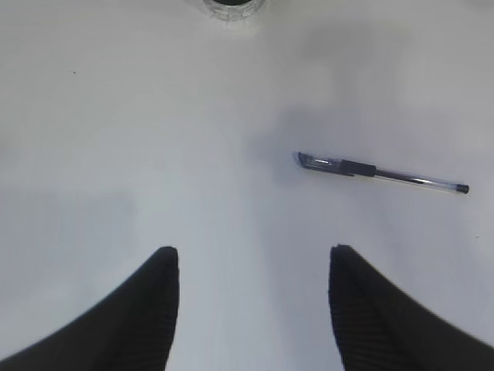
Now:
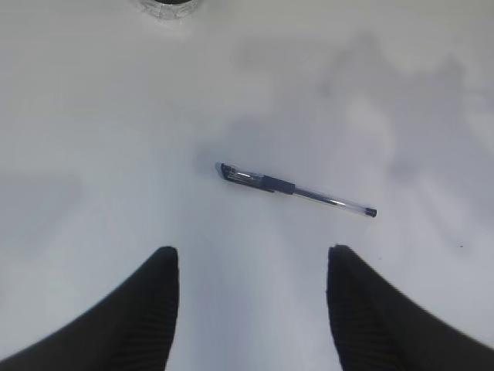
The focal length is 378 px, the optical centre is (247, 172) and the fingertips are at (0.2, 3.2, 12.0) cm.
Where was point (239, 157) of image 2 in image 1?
[311, 145]
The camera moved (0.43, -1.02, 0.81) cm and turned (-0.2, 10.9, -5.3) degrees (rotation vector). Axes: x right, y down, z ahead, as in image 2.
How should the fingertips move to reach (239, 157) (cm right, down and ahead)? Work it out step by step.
In image 1: (311, 145)
Lens distortion: small, but the shift is too small to rely on once the turn is undone
Estimated depth ~ 33.4 cm
Right of the camera = (x - centre x) * depth / focal length = (239 - 247) * 33.4 / 378 = -0.7 cm
Down from the camera = (y - centre y) * depth / focal length = (157 - 172) * 33.4 / 378 = -1.3 cm
From the fingertips = (right, down, depth) - fingertips = (-0.7, -1.3, 33.4) - (0.2, 3.2, 12.0) = (-0.9, -4.5, 21.4) cm
Is that point where the fingertips would close? no
